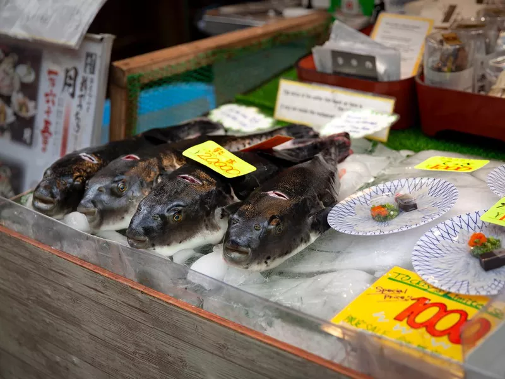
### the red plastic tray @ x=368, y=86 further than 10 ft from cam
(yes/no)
No

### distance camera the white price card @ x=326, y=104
Roughly 4.8 ft

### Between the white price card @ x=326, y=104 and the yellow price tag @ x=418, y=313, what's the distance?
Roughly 2.0 ft

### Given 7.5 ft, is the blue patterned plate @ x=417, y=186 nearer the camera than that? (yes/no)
Yes

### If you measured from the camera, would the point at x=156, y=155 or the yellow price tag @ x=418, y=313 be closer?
The yellow price tag @ x=418, y=313

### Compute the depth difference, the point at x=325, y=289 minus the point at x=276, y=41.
Roughly -2.6 ft

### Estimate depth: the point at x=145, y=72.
Roughly 4.7 ft

